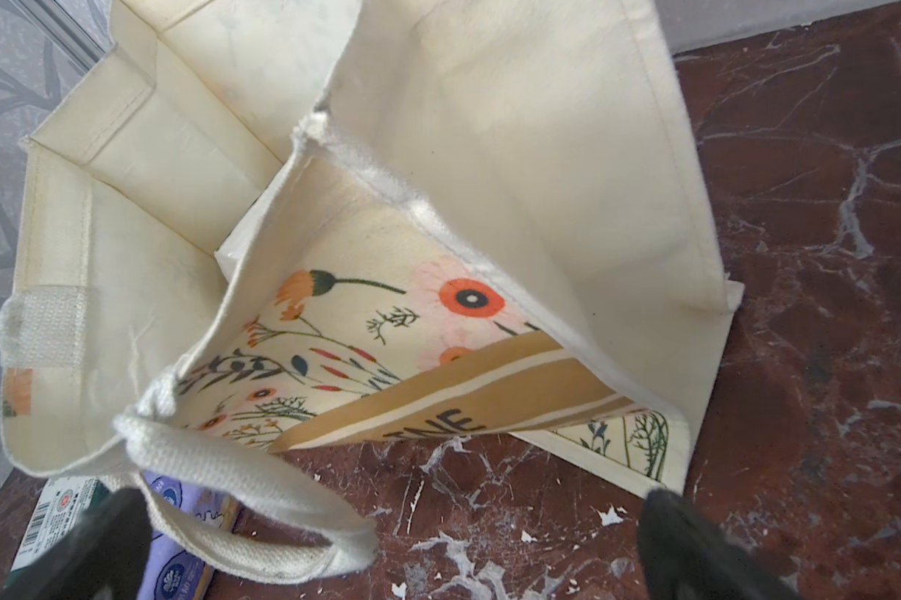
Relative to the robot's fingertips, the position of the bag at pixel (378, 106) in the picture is higher.
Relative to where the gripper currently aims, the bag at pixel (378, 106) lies 0.2 inches to the left and 2.1 inches up.
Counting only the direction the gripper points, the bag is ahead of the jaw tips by 3.0 inches.
